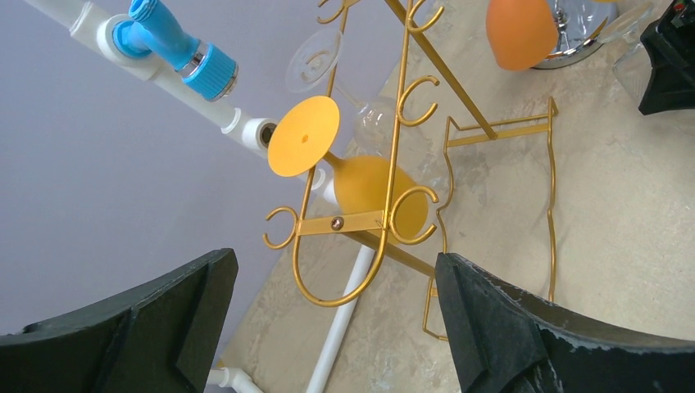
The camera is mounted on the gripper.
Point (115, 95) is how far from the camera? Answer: The camera sees point (115, 95) at a depth of 492 mm.
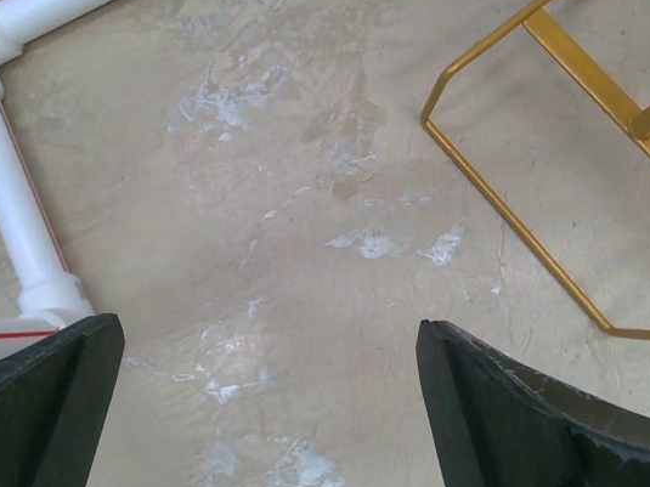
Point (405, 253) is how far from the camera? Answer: The camera sees point (405, 253) at a depth of 284 mm.
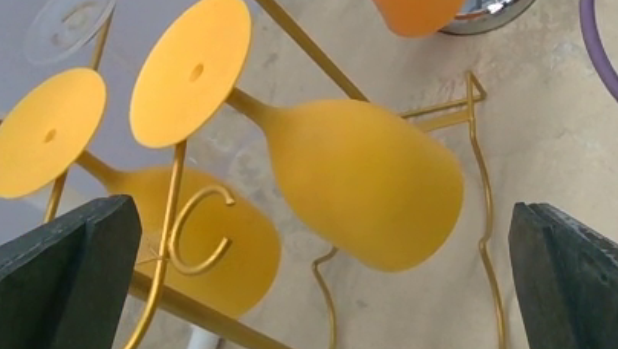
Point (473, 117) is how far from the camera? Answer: The camera sees point (473, 117) at a depth of 561 mm.
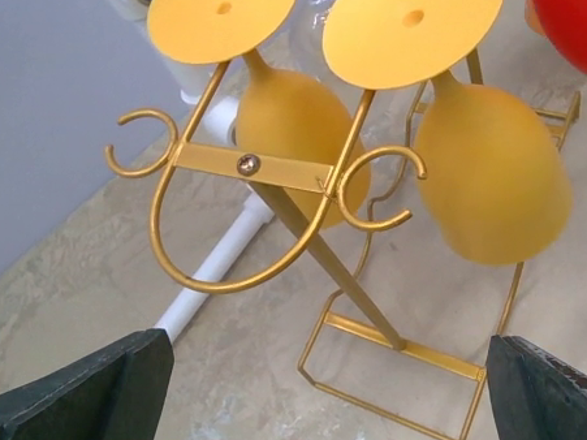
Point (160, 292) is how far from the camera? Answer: The camera sees point (160, 292) at a depth of 626 mm.
